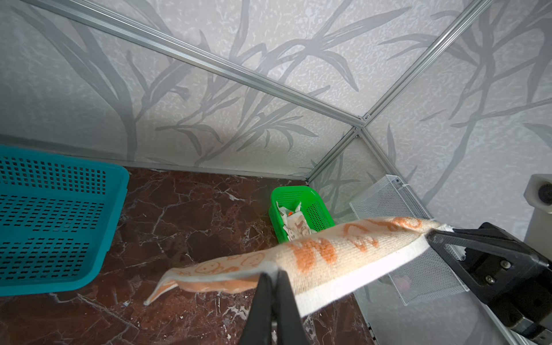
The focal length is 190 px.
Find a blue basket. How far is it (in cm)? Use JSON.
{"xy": [62, 195], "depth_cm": 47.8}
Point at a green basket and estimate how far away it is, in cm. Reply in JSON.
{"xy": [288, 195], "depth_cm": 80.4}
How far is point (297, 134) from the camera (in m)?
0.808
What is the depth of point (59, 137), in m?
0.515
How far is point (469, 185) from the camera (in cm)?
57.7
